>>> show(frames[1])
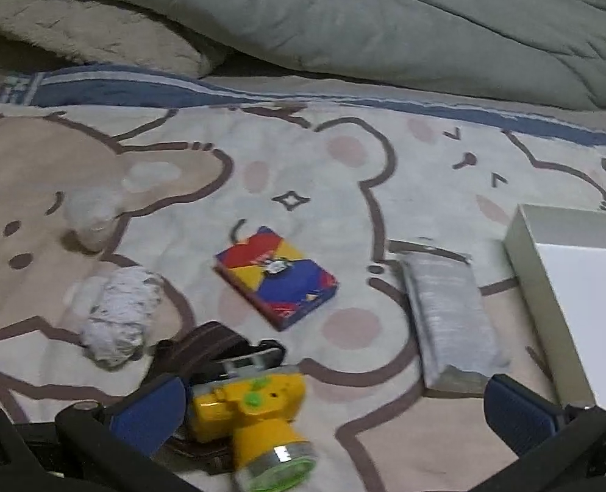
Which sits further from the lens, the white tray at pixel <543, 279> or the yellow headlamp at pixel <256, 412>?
white tray

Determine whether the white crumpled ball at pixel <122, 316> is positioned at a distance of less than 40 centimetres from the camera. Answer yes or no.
Yes

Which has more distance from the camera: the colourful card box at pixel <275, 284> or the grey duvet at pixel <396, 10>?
grey duvet

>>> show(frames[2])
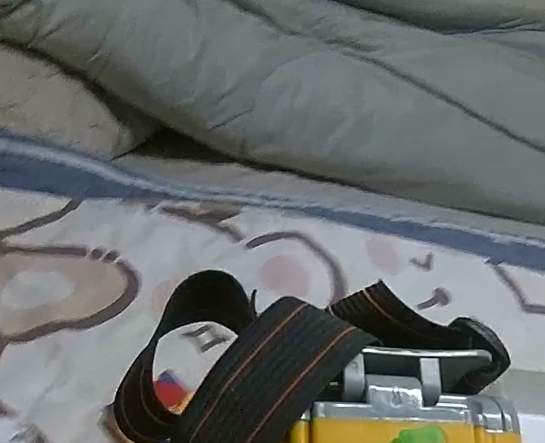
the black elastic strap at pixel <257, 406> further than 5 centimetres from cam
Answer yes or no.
Yes

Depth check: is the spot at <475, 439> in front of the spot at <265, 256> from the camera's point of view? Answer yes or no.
Yes

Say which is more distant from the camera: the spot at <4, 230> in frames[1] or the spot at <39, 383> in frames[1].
spot at <4, 230> in frames[1]

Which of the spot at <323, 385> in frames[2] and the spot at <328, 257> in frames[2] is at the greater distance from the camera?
spot at <328, 257> in frames[2]

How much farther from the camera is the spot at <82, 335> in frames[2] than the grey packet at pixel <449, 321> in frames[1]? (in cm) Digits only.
9.3

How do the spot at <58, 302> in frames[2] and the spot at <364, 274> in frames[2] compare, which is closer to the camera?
spot at <58, 302> in frames[2]

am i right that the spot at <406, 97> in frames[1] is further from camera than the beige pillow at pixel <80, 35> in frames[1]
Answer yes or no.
Yes

